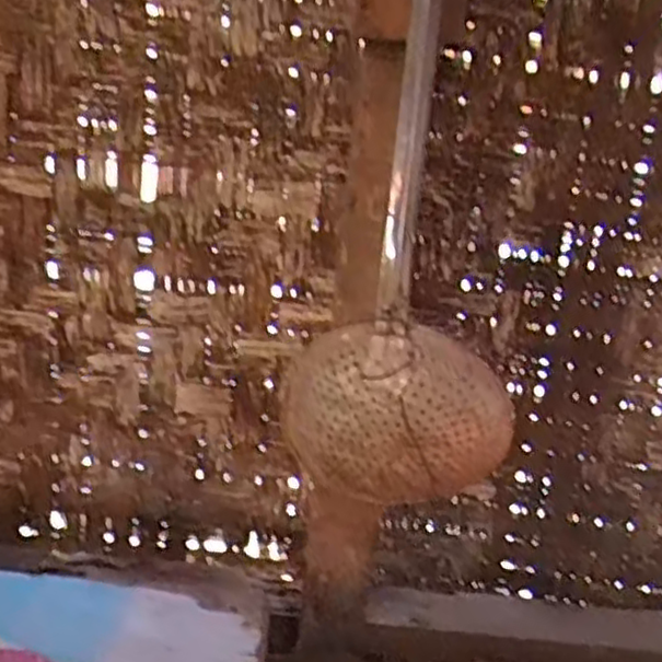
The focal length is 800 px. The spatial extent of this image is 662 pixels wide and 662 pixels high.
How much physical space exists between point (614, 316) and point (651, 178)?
0.141 meters

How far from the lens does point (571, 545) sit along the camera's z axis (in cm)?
88.0

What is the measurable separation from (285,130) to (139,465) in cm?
38.2

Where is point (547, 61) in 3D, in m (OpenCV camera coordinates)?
(0.199, -0.247, 0.734)

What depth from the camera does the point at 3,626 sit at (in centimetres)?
60.2

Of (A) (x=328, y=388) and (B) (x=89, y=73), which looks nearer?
(A) (x=328, y=388)

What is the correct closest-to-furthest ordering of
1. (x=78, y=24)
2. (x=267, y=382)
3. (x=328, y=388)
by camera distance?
1. (x=328, y=388)
2. (x=78, y=24)
3. (x=267, y=382)

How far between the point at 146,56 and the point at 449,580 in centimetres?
62.6

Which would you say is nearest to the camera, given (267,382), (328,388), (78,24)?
(328,388)

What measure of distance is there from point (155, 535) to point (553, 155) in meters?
0.576

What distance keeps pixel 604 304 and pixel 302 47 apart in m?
0.386

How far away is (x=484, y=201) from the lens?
0.775 meters

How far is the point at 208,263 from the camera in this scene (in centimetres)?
77.5

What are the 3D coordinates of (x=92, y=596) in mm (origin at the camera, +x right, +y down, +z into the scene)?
(-191, 213, 639)

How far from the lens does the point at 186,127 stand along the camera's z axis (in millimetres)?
738

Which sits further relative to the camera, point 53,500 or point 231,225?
point 53,500

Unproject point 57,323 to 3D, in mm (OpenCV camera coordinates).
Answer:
(-271, -7, 794)

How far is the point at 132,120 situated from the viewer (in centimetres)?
73.5

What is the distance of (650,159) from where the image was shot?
0.743m

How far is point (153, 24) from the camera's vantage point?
716 mm

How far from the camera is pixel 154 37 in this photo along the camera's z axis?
2.360 ft

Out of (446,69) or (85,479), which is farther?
(85,479)

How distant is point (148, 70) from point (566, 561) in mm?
669
